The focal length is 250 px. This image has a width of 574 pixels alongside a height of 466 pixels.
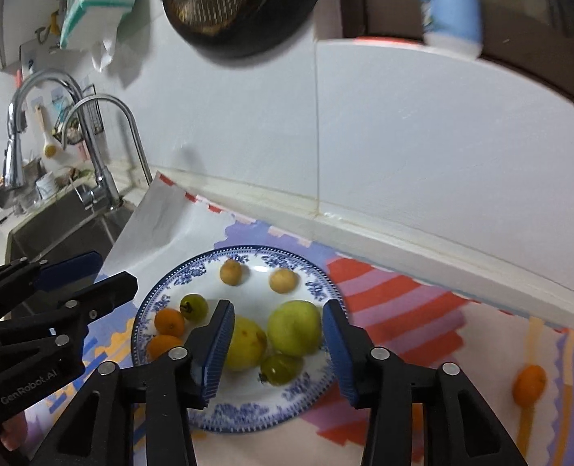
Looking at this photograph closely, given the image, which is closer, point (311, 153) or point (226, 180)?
point (311, 153)

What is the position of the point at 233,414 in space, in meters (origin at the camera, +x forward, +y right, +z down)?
(0.152, -0.040, 0.140)

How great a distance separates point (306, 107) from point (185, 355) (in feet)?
0.805

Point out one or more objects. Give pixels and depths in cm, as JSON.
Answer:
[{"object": "colourful striped mat", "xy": [417, 325], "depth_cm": 21.5}, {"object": "blue-patterned white plate", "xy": [234, 416], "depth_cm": 15.1}]

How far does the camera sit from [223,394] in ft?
0.557

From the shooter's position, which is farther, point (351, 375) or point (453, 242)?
point (453, 242)

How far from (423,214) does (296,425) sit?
0.750 ft

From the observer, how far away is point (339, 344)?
0.277ft

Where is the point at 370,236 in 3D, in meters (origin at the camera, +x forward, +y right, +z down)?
(0.269, 0.093, 0.004)

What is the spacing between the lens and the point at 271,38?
0.633ft

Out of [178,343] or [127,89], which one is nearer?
[178,343]

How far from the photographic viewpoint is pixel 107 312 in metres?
0.102

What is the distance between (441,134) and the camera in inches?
7.03

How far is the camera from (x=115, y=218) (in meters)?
0.462

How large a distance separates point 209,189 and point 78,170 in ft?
2.760

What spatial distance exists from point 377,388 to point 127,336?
26.1 cm

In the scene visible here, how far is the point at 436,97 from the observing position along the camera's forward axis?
0.162 metres

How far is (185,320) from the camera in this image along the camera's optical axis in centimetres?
22.2
